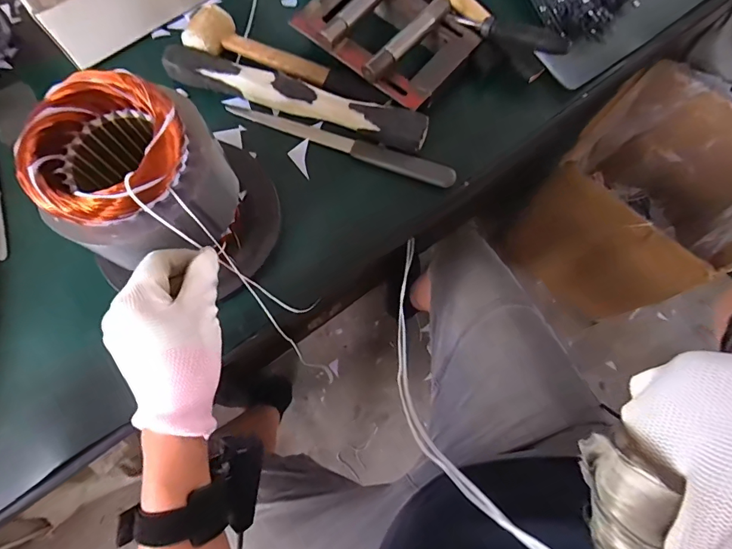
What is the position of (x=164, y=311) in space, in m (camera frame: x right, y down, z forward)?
(-0.144, 0.027, 0.305)

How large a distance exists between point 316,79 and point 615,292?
0.89 metres

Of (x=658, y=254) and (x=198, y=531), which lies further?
(x=658, y=254)

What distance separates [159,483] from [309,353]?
883mm

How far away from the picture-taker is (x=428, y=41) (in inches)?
20.59

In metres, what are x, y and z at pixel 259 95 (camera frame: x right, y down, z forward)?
(-0.125, -0.209, 0.499)

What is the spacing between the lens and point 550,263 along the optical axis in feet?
3.68

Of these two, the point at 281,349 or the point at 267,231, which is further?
the point at 281,349

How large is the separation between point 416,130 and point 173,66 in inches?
11.65

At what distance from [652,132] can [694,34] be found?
0.22 m

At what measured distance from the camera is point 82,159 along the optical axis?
36.9 centimetres

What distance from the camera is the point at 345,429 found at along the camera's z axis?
112.5 cm

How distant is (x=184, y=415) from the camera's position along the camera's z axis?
0.29 m

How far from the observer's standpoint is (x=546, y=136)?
0.85m

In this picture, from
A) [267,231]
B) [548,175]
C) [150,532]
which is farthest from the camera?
[548,175]

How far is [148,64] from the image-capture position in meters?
0.58

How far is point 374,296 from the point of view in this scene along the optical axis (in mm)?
1195

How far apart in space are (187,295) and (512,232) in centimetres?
98.6

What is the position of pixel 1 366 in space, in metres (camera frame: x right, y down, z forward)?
(-0.352, 0.089, 0.411)

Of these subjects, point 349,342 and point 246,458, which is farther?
point 349,342

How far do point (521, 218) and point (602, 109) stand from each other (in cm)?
31.0

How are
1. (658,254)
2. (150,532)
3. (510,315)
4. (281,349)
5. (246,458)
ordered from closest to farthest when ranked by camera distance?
(150,532) → (246,458) → (510,315) → (658,254) → (281,349)

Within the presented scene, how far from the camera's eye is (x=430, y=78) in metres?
0.49
